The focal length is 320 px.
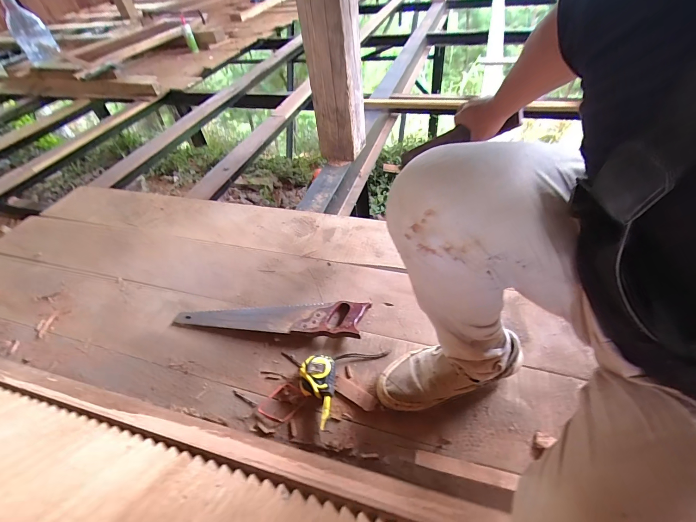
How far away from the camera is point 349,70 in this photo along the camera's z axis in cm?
108.4

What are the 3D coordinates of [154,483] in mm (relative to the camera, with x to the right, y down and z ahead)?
(-290, 334, 487)

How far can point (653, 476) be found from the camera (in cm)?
27.0

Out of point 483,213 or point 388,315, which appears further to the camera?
point 388,315

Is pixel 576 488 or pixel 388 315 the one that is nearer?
pixel 576 488

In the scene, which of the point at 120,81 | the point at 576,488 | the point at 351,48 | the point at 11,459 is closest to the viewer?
the point at 576,488

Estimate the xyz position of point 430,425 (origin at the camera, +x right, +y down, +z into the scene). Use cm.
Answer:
(15.1, 30.1, 59.4)

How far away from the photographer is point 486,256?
34.3 centimetres

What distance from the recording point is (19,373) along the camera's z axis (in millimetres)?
692

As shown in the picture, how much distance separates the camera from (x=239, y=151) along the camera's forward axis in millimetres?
1432

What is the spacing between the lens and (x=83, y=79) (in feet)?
6.665

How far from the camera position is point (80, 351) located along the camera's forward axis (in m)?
0.769

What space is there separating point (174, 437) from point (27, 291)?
746 mm

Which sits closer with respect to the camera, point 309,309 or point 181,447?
point 181,447

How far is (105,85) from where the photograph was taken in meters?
2.091

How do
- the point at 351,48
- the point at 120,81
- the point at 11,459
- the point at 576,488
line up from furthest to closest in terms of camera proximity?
the point at 120,81, the point at 351,48, the point at 11,459, the point at 576,488

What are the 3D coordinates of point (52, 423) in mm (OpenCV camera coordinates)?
(-529, 291, 580)

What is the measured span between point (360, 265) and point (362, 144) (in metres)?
0.639

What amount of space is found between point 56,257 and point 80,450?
74.7cm

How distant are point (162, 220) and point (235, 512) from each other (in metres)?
0.953

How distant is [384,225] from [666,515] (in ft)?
2.627

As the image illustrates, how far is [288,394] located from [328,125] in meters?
1.000

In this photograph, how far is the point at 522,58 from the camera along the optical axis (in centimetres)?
49.3
